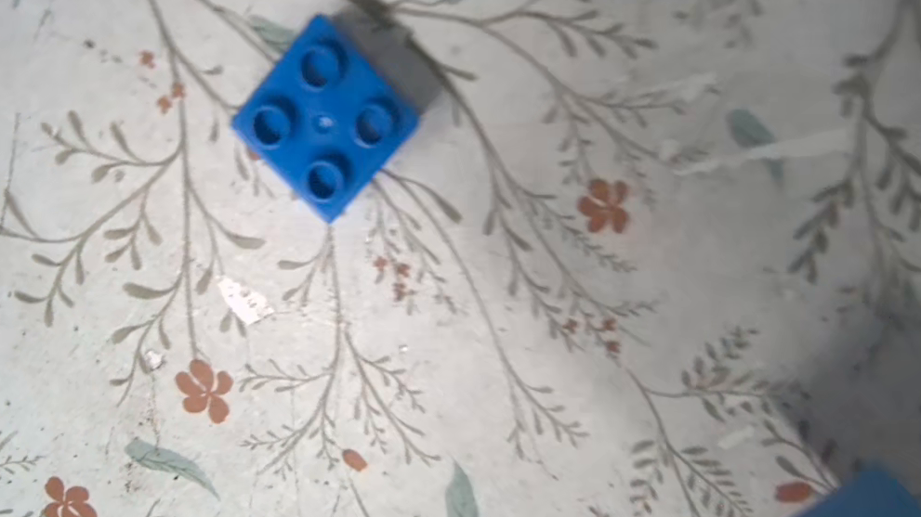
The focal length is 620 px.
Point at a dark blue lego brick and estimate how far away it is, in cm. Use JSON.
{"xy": [322, 121], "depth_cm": 13.9}
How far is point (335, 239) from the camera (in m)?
0.17
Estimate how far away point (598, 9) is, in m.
0.15
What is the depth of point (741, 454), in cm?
18.2
